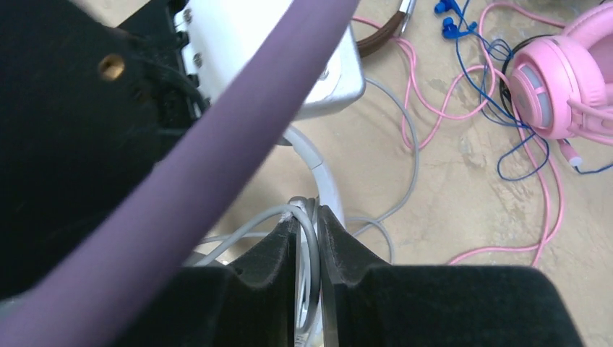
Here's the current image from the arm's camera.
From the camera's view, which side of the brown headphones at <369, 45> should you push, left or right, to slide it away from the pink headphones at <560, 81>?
Right.
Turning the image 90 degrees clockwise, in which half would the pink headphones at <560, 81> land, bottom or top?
Bottom.
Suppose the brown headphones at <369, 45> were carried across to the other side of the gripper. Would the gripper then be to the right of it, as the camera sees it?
Yes.
